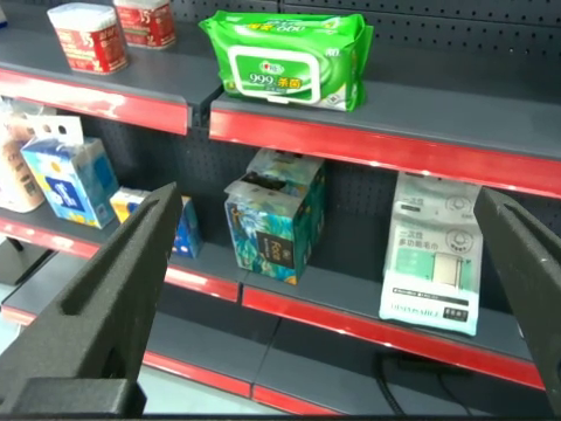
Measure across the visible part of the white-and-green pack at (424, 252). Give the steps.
Real span ≈ 17.2 cm
Opposite edges: (388, 247), (481, 260)
Span in the image = sqrt((481 - 388)^2 + (260 - 247)^2) = 94 px
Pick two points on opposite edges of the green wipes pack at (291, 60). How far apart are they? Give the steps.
Real span ≈ 18.5 cm
Opposite edges: (217, 59), (366, 62)
Span in the image = sqrt((366 - 217)^2 + (62 - 59)^2) = 149 px
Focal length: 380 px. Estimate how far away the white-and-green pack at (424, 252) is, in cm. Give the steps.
Depth = focal length * real span / span in the image = 380 * 17.2 / 94 = 69.5 cm
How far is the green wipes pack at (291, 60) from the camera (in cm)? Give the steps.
Depth = focal length * real span / span in the image = 380 * 18.5 / 149 = 47.2 cm
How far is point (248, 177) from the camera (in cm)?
70.5
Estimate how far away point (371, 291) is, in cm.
75.8
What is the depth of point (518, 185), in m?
0.43
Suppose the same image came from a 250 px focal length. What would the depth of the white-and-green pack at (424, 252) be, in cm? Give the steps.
Depth = focal length * real span / span in the image = 250 * 17.2 / 94 = 45.7 cm
